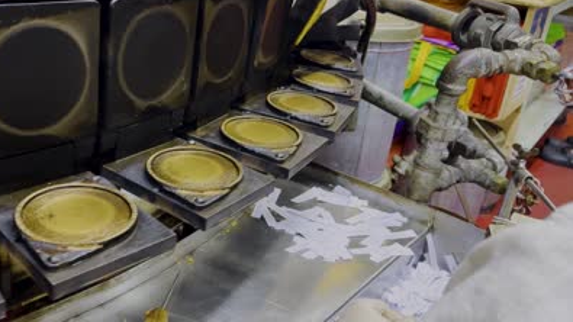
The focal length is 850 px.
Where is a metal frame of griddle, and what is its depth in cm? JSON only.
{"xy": [87, 266], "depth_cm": 67.4}
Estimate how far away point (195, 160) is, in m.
0.850
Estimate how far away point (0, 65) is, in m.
0.722
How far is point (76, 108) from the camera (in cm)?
79.3
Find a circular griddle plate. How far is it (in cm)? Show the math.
Location: (76, 215)
Opposite edges: (15, 216), (137, 213)
Size in the image = √((137 − 15)² + (216 − 213)²) = 122 px
True size ≈ 10.4 cm
Depth = focal length × true size / size in the image = 850 × 10.4 / 122 = 72.5 cm
